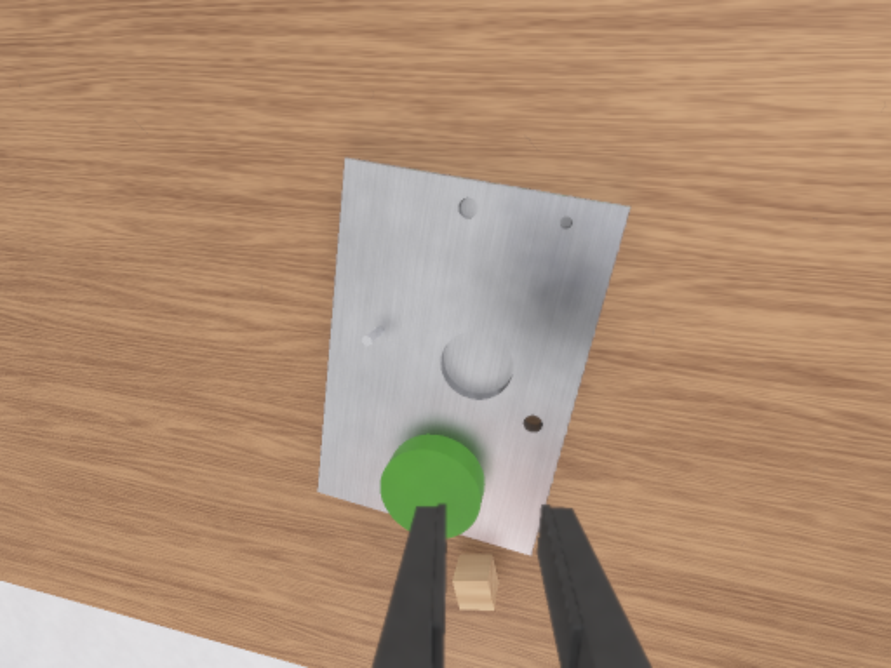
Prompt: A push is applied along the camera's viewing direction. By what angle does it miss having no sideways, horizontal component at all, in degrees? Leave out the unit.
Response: 22

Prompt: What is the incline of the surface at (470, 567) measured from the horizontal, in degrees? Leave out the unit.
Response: 90

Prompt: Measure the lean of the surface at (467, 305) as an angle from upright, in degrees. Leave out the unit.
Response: 90

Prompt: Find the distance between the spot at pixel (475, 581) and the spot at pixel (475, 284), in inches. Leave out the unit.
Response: 6

